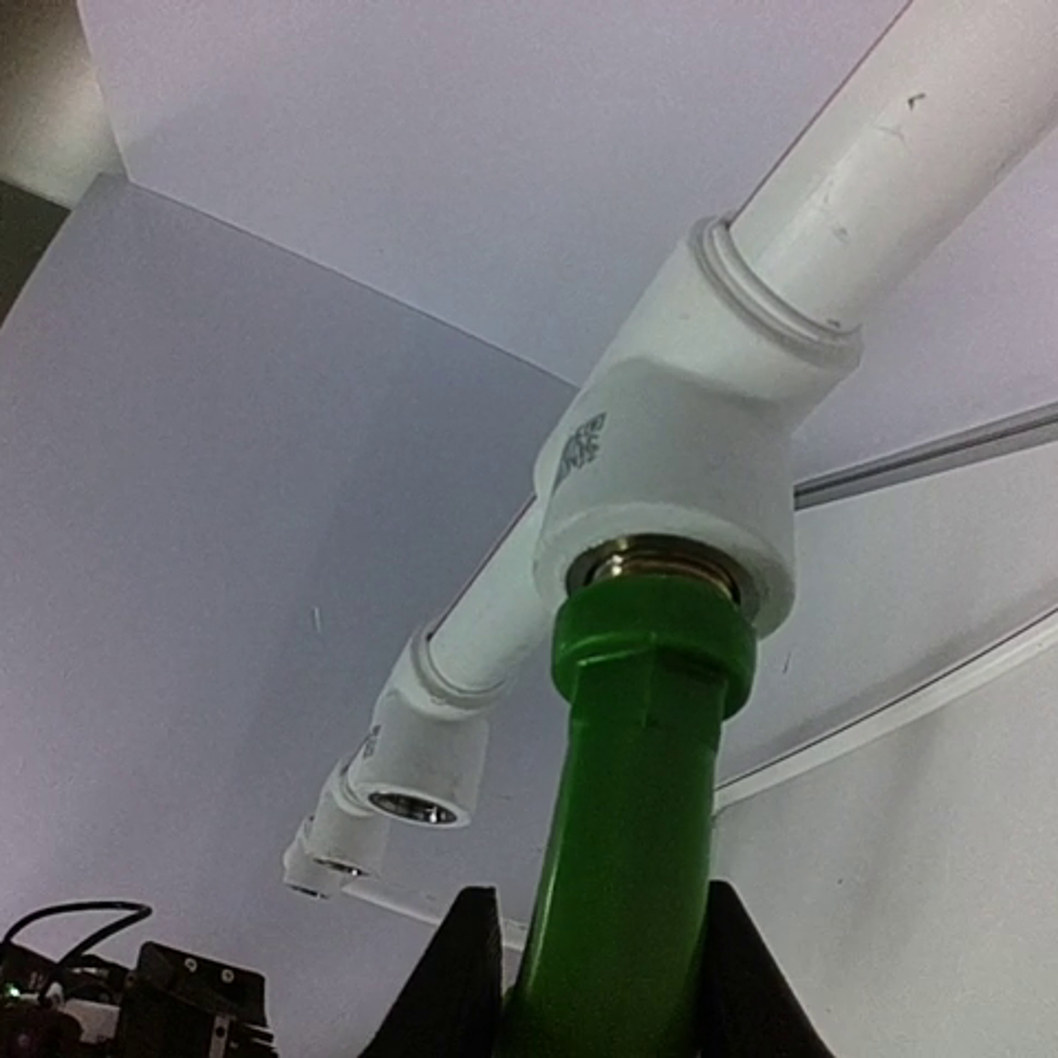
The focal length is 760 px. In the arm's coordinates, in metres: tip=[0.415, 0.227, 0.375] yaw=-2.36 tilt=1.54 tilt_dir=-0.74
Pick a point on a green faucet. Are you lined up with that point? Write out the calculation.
Green faucet: pixel (624, 794)
Going straight down, the gripper lands: right of the picture
Gap right in the picture: about 0.023 m, ignoring height (the point only appears left of the landing spot because of the viewpoint)
Gap up in the picture: about -0.001 m
Picture right, in the arm's axes = (cos(yaw), sin(yaw)) = (cos(-2.36), sin(-2.36)) = (-0.710, -0.704)
Picture up, in the arm's axes = (-sin(yaw), cos(yaw)) = (0.704, -0.710)
Move = gap right * picture right + gap up * picture up = 0.023 * (-0.710, -0.704) + (-0.001) * (0.704, -0.710) = (-0.017, -0.015) m
New position = tip + move = (0.415, 0.227) + (-0.017, -0.015) = (0.398, 0.212) m
Distance to move = sqrt((-0.017)^2 + (-0.015)^2) = 0.023 m
Lined up (within 0.02 m)? 0.023 >= 0.02, so no
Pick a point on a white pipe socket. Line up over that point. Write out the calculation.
White pipe socket: pixel (668, 474)
Going straight down, the gripper lands: right of the picture
Gap right in the picture: about 0.045 m, ignoring height (the point only appears left of the landing spot because of the viewpoint)
Gap up in the picture: about 0.033 m
Picture right, in the arm's axes = (cos(yaw), sin(yaw)) = (cos(-2.36), sin(-2.36)) = (-0.710, -0.704)
Picture up, in the arm's axes = (-sin(yaw), cos(yaw)) = (0.704, -0.710)
Move = gap right * picture right + gap up * picture up = 0.045 * (-0.710, -0.704) + 0.033 * (0.704, -0.710) = (-0.009, -0.055) m
New position = tip + move = (0.415, 0.227) + (-0.009, -0.055) = (0.406, 0.172) m
Distance to move = sqrt((-0.009)^2 + (-0.055)^2) = 0.056 m
Lined up before the move (within 0.02 m)? 0.056 >= 0.02, so no
